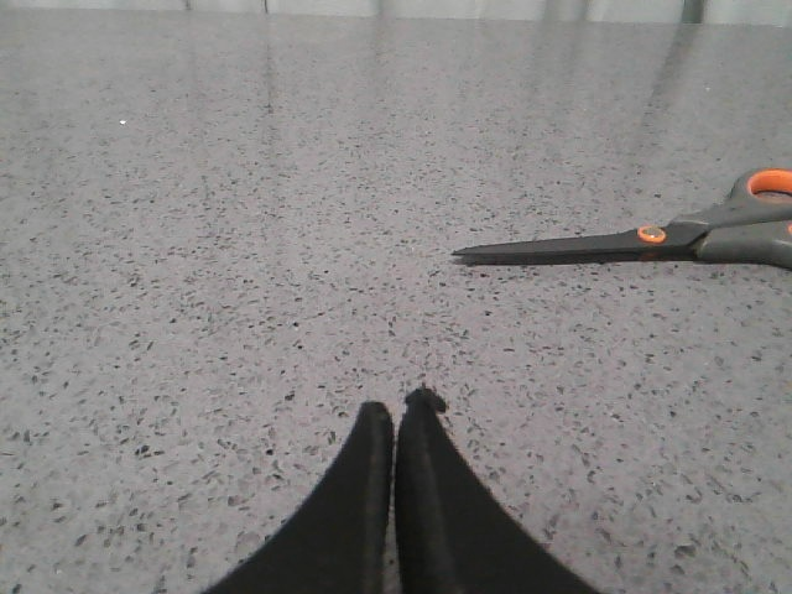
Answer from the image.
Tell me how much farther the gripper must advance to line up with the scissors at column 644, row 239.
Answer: 134 mm
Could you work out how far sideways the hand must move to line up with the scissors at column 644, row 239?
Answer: 100 mm right
